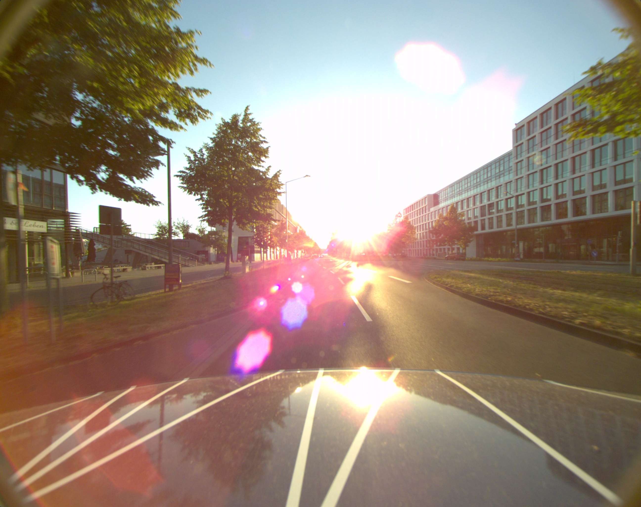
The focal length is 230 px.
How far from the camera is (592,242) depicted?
3177 centimetres

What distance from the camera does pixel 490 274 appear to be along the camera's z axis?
43.7 feet

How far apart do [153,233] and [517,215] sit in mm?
80608

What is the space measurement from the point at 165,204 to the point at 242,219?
13.7 feet

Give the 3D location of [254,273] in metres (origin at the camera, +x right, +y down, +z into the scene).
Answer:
(-5.30, 1.41, 17.71)

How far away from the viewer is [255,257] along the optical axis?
62.3 meters

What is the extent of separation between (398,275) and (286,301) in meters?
9.21

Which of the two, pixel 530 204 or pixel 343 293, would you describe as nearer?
pixel 343 293

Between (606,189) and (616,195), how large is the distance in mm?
1307

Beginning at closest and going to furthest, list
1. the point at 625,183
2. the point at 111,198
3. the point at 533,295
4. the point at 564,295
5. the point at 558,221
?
the point at 111,198
the point at 533,295
the point at 564,295
the point at 625,183
the point at 558,221

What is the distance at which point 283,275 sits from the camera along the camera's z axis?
51.1 feet

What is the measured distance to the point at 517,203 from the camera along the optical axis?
47.1 m

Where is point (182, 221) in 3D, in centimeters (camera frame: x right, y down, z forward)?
(-4139, -1026, 6691)

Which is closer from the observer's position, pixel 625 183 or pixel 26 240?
pixel 26 240

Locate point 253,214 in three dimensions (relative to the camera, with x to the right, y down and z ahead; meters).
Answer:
(-4.19, -2.57, 13.81)

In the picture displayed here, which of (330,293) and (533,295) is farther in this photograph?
(330,293)

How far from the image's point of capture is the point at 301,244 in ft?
164

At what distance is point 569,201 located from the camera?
121 ft

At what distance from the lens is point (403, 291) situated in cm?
928

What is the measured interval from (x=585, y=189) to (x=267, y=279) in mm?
49911

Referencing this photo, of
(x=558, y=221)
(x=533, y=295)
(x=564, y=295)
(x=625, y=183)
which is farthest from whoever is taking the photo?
(x=558, y=221)

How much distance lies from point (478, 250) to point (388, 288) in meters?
66.9

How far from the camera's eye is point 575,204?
120ft
